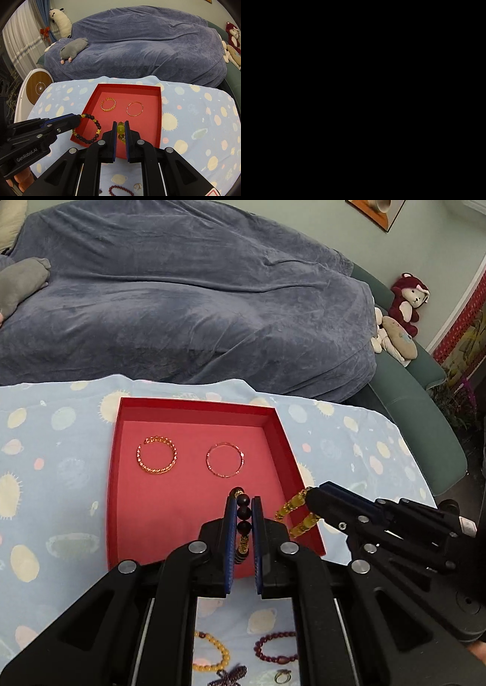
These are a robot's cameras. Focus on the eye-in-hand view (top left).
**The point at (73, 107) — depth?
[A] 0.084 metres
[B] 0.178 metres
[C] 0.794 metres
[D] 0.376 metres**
[D]

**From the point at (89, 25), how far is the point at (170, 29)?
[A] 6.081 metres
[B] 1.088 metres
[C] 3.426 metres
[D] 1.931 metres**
[B]

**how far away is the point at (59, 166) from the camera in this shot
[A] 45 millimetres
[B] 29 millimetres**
[A]

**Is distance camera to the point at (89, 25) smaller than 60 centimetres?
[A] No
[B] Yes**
[A]

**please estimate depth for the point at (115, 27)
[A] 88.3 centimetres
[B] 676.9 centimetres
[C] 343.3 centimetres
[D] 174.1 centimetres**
[A]

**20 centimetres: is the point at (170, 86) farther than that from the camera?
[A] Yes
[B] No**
[A]

